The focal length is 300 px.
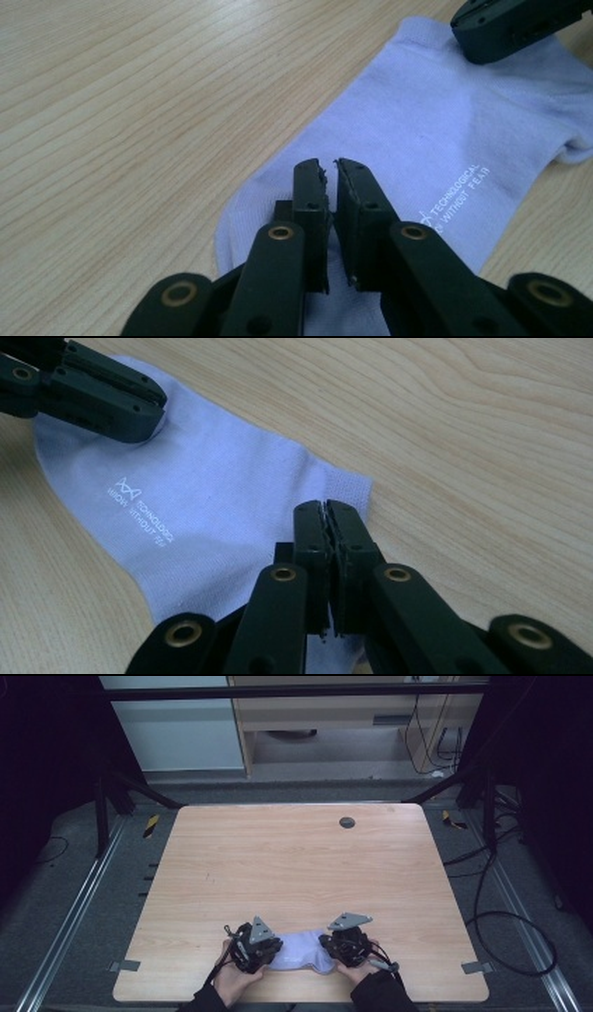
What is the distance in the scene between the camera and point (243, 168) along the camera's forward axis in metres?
0.13

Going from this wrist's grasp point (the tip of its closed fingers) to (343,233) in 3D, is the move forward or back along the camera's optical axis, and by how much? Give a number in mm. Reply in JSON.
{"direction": "back", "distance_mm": 28}

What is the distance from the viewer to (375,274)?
75 millimetres

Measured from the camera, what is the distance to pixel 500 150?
110 millimetres

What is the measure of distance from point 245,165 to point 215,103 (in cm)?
3.6

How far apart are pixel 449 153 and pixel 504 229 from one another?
3.2cm

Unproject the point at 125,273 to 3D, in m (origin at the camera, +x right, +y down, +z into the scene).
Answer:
(-0.061, 0.038, 0.108)

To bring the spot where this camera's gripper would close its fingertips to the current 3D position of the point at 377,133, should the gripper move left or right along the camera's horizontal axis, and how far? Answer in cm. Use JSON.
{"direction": "right", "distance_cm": 2.2}

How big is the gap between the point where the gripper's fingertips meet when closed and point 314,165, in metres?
0.02

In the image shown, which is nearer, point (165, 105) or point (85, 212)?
point (85, 212)

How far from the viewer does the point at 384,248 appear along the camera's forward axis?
0.231 ft

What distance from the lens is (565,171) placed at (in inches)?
4.83

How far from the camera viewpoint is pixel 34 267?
0.11 metres

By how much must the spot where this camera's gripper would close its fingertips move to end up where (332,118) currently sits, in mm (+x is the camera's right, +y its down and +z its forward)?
(5, -28, 10)

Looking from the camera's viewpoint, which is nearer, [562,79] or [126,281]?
[126,281]

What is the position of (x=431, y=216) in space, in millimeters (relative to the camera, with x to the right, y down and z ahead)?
(44, 16, 99)

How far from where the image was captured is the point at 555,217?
12.0 centimetres

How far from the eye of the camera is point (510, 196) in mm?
102

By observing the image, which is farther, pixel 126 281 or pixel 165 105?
pixel 165 105

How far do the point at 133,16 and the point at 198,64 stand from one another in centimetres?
5.3

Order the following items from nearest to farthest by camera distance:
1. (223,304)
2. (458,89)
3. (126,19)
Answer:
1. (223,304)
2. (458,89)
3. (126,19)

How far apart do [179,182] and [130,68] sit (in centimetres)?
7.0

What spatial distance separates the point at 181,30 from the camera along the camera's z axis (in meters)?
0.16

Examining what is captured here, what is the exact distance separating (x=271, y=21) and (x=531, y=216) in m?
0.15

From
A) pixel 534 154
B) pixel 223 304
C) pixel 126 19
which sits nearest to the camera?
pixel 223 304

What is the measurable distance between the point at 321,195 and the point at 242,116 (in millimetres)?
71

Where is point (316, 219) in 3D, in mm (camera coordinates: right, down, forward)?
(5, 13, 75)
